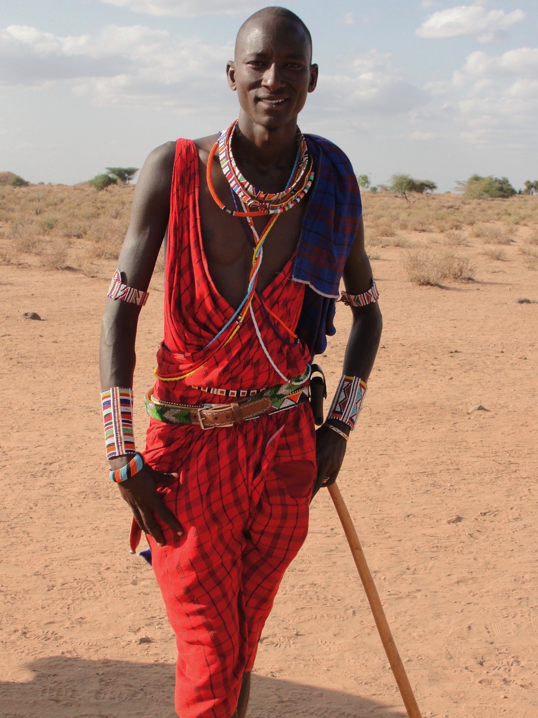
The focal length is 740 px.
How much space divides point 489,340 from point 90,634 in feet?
21.2

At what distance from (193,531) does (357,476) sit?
121 inches

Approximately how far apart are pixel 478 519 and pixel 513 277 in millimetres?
10101

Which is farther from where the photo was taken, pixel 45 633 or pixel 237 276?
pixel 45 633

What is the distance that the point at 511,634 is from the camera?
127 inches

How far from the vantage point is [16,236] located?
1664cm

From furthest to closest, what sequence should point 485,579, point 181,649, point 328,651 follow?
point 485,579
point 328,651
point 181,649

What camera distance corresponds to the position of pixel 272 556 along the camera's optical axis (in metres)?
2.00

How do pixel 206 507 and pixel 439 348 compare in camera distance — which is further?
pixel 439 348

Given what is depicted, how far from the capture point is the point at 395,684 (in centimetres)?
293

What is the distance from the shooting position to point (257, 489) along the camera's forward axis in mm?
1977

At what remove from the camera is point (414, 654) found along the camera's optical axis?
308 cm

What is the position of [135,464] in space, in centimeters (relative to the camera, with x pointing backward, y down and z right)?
(-182, 26, -33)

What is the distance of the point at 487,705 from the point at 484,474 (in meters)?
2.23

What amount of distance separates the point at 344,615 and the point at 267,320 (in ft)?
6.23

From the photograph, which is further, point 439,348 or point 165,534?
point 439,348

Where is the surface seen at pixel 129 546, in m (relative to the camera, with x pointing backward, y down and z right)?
(-3.89, 0.98, -0.73)

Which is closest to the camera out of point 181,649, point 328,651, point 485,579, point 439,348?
point 181,649

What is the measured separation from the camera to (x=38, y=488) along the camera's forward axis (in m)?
4.49

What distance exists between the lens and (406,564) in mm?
3773

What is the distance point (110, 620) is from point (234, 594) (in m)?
1.56

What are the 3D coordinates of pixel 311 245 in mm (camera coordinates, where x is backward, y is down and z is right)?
(-1998, -305, 114)

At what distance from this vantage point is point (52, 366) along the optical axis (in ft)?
23.2
